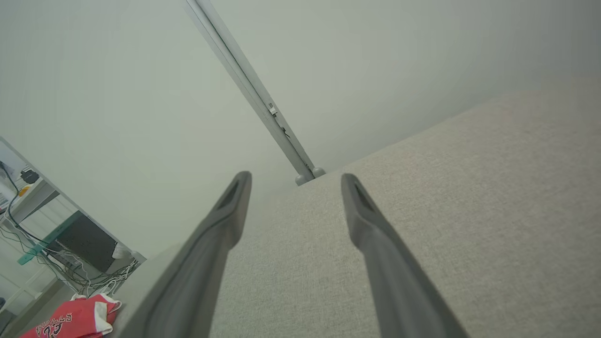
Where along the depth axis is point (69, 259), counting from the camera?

roughly 1653 mm

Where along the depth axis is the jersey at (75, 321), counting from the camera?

roughly 390 mm

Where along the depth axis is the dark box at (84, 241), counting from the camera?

roughly 1730 mm

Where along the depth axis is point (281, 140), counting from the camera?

roughly 739 mm

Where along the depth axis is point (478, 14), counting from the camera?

roughly 510 mm

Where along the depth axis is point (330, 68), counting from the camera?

roughly 612 mm

